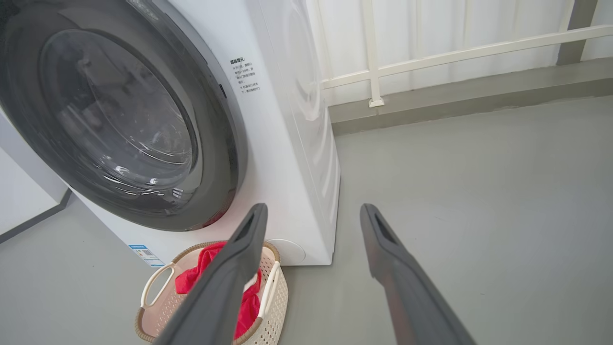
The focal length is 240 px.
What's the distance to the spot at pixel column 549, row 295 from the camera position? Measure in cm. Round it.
Roughly 41 cm.
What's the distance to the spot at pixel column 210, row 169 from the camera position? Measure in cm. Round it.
Roughly 40 cm.
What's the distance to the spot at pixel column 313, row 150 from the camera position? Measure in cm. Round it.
Roughly 52 cm.
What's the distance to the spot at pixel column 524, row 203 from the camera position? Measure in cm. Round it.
Roughly 58 cm.
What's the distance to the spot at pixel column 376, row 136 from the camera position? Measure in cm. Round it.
Roughly 103 cm.
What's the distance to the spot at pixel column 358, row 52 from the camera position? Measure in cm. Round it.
Roughly 109 cm.
